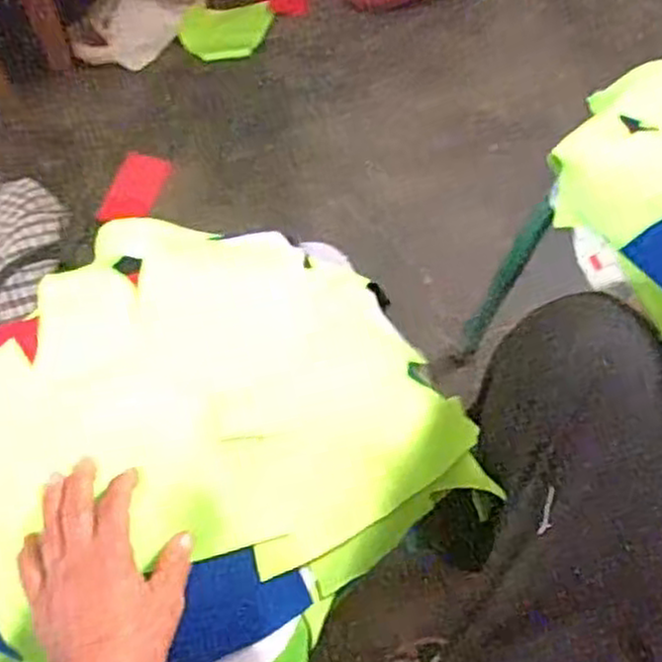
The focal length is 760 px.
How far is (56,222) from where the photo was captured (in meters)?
0.998

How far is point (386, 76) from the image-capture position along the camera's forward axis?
3.888 ft

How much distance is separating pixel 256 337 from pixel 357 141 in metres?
0.652

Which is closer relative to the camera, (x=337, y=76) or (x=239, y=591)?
(x=239, y=591)

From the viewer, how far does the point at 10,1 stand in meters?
1.072

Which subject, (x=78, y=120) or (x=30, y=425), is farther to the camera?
(x=78, y=120)

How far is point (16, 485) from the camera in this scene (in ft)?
1.741

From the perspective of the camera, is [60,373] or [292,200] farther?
[292,200]

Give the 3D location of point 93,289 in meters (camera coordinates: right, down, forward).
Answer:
(-0.183, -0.032, 0.582)

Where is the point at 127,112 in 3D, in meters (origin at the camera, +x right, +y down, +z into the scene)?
(-0.313, -0.336, 1.161)

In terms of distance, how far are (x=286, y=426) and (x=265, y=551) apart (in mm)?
91

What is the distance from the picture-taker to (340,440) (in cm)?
56.0

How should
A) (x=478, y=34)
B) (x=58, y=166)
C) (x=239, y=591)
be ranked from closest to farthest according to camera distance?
(x=239, y=591), (x=58, y=166), (x=478, y=34)

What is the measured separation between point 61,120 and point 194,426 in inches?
30.09

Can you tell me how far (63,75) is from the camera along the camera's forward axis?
44.78 inches

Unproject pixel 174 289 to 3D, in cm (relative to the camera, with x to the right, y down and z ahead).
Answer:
(-12.1, -3.2, 58.6)

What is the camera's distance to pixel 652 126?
0.545 meters

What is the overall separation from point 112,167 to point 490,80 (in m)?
0.593

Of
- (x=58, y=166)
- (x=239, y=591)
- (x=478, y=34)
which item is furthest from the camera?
(x=478, y=34)

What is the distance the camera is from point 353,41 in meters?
1.204

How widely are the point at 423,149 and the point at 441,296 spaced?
270 mm

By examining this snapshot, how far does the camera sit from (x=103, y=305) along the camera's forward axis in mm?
576

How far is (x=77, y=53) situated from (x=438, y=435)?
892mm
